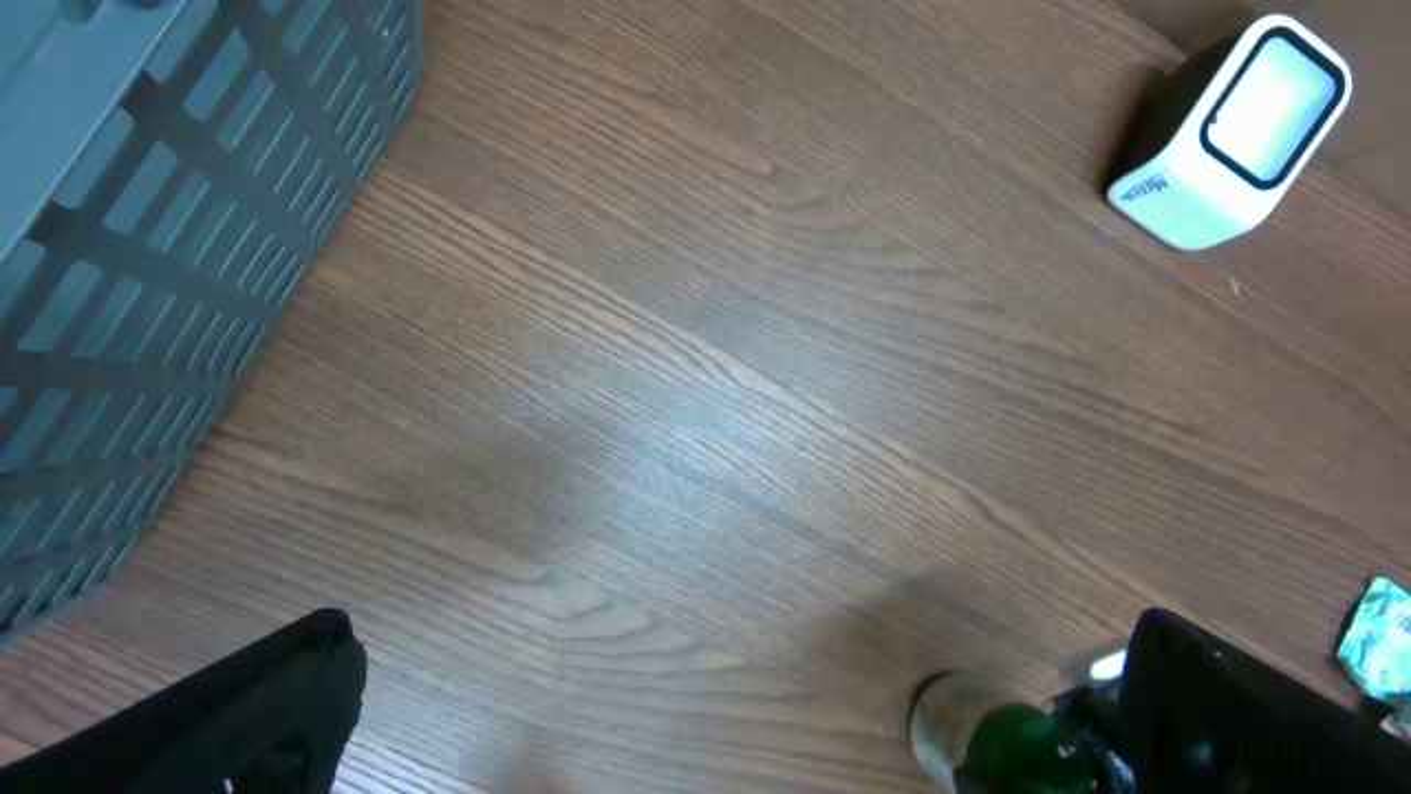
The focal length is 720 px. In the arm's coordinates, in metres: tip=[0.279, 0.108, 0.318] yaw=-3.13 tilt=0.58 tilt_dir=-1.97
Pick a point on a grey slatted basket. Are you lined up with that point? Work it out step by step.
Grey slatted basket: pixel (203, 113)
Spot straight below the gripper: (561, 495)
Error right in the picture ≈ -0.110 m
Error up in the picture ≈ 0.116 m
Picture right, in the arm's axes = (cos(yaw), sin(yaw)) = (cos(-3.13), sin(-3.13)) = (-1.000, -0.012)
Picture up, in the arm's axes = (-sin(yaw), cos(yaw)) = (0.012, -1.000)
Move = error right × picture right + error up × picture up = -0.110 × (-1.000, -0.012) + 0.116 × (0.012, -1.000) = (0.111, -0.115) m
Goal = tip + move = (0.279, 0.108) + (0.111, -0.115) = (0.390, -0.007) m
Distance to move = √(0.111² + (-0.115)²) = 0.160 m
Lined up (within 0.02 m)? 0.160 ≥ 0.02, so no
